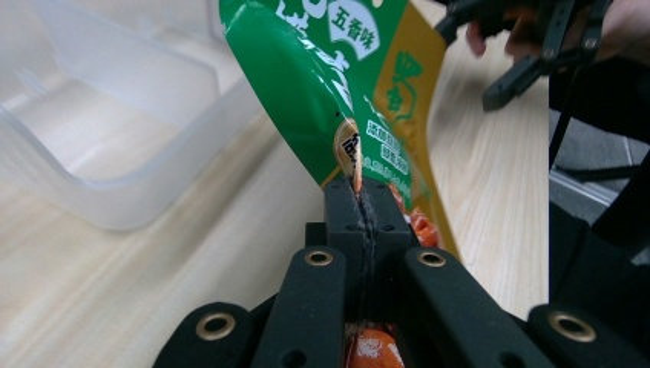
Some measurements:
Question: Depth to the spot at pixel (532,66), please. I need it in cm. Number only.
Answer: 22.2

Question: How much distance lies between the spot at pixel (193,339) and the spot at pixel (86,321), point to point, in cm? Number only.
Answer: 13.4

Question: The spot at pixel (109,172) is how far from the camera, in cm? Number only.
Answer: 19.6

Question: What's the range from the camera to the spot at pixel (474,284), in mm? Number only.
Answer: 63

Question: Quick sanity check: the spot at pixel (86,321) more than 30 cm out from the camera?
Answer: no

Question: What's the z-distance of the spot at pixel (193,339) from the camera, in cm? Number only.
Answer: 5.3

